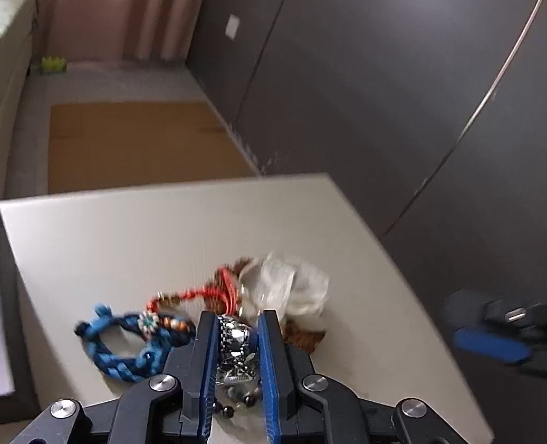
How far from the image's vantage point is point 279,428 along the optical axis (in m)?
0.065

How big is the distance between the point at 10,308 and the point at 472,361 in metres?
0.762

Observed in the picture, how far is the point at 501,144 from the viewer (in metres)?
0.486

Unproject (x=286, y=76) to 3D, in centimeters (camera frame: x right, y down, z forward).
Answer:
(5.0, -45.6, 94.7)

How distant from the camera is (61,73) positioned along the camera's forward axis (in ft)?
3.784

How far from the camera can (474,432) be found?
218 millimetres

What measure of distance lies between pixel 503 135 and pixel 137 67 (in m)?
1.557

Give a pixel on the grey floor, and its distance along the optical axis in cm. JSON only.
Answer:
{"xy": [107, 84], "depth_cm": 119.6}

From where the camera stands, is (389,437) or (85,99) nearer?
(389,437)

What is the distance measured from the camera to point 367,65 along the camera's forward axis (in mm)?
707

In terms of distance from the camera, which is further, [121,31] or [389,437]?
[121,31]

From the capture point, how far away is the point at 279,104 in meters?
0.996

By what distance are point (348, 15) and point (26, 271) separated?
876 mm

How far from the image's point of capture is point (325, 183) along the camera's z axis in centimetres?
38.1

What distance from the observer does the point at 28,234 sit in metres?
0.195

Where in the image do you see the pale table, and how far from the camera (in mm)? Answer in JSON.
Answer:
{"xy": [149, 234], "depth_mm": 242}

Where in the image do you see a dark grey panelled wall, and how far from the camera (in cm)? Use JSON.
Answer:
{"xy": [418, 43], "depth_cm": 58.4}

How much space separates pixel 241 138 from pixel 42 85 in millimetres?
912

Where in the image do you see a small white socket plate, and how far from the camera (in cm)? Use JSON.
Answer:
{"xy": [232, 26], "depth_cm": 114.2}

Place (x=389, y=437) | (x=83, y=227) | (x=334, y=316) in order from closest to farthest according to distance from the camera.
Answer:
(x=389, y=437) → (x=83, y=227) → (x=334, y=316)

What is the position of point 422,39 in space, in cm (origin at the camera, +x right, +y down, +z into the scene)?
(33.4, -39.6, 57.5)
